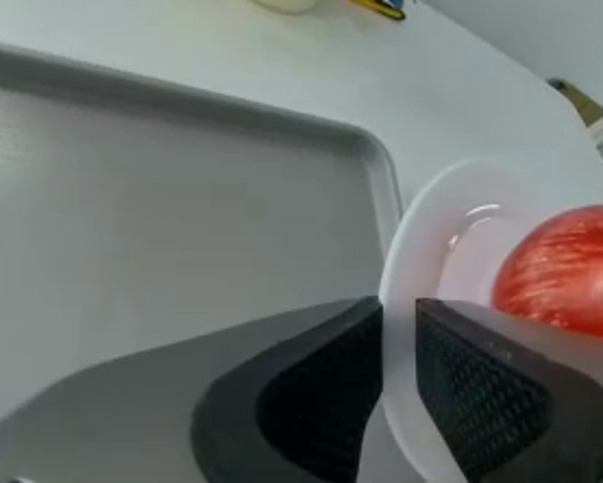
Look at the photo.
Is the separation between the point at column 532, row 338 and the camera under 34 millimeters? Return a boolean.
False

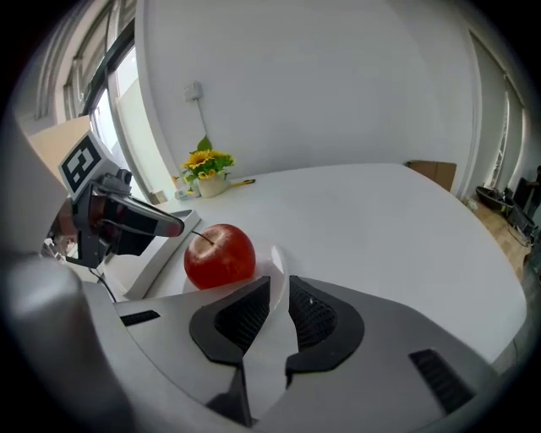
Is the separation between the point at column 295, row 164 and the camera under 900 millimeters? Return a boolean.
True

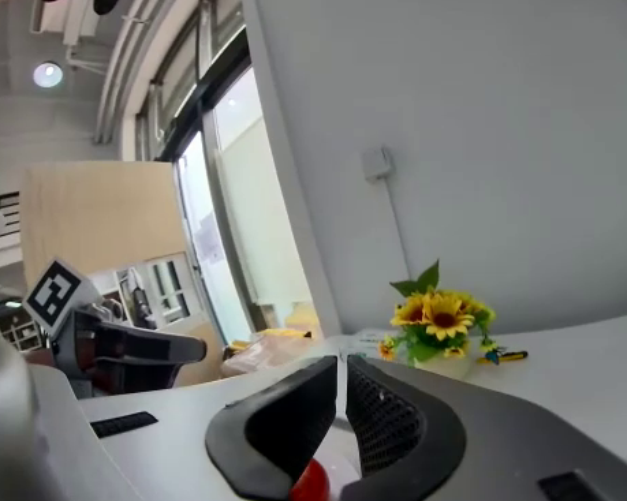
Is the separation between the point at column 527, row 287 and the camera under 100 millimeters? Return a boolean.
False

